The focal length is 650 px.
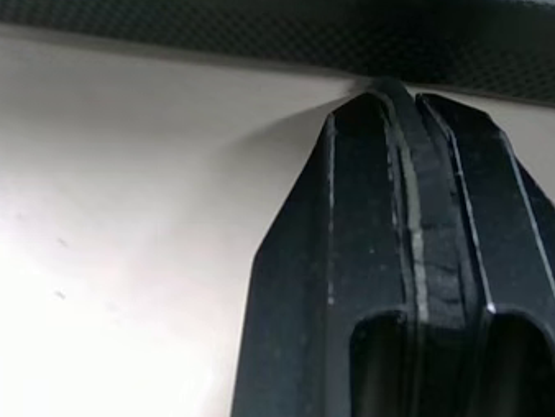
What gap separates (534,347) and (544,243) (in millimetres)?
11

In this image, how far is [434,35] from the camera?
0.08 meters

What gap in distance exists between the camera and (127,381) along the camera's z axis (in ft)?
0.29

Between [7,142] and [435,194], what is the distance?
0.07 metres

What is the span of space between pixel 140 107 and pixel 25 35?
24 mm

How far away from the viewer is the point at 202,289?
0.298 feet

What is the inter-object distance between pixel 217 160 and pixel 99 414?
37 mm

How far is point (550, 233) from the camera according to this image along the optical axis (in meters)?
0.06

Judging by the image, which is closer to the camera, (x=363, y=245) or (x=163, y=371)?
(x=363, y=245)

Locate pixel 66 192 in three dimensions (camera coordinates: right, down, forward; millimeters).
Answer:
(-30, -3, 98)

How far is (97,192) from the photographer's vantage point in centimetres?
9.7

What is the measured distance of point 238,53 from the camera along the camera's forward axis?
9.9 cm

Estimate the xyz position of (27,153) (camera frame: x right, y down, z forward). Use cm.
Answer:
(-3.7, -0.8, 10.0)

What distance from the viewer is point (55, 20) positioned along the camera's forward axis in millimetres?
102

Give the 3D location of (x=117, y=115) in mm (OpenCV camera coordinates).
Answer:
(-24, -14, 101)

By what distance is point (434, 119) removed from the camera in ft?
0.24

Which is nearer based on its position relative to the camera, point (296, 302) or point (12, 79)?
point (296, 302)

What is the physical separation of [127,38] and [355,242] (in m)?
0.06

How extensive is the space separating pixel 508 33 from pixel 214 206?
0.05 meters

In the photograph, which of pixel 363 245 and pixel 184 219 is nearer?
pixel 363 245

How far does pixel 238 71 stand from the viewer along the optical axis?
103 millimetres
